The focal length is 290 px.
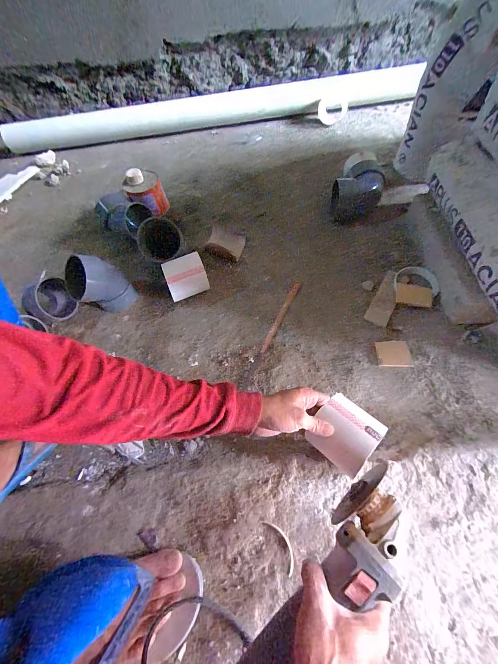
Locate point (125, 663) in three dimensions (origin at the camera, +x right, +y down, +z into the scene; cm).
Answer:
(-14.7, 39.6, 34.3)

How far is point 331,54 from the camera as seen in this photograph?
1.177 m

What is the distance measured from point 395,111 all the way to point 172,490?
1.435 metres

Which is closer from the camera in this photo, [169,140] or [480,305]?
[480,305]

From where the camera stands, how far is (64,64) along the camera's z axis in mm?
1155

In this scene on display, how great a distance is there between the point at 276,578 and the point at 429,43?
1854 mm

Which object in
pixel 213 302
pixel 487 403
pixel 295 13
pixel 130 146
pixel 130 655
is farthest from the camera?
pixel 130 146

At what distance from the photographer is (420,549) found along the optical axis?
1.292 feet

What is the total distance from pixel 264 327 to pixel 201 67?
3.728 feet

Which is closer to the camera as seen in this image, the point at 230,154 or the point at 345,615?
the point at 345,615

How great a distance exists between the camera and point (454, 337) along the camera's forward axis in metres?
0.583

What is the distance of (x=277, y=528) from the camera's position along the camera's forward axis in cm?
41.8

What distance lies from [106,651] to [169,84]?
1606 millimetres

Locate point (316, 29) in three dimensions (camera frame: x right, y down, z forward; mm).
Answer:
(260, -1169, 1108)

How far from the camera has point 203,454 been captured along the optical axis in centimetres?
49.8

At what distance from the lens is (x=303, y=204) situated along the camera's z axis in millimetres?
806

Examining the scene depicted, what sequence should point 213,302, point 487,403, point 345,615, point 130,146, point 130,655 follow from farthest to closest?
point 130,146
point 213,302
point 487,403
point 130,655
point 345,615

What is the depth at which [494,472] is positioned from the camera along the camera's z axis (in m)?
0.434

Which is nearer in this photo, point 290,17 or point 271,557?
point 271,557

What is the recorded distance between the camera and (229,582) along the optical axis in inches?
15.59

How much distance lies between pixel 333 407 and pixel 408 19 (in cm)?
157.9

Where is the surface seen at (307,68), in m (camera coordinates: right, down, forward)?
(0.244, -1.105, 1.202)

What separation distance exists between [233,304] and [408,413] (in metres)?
0.423
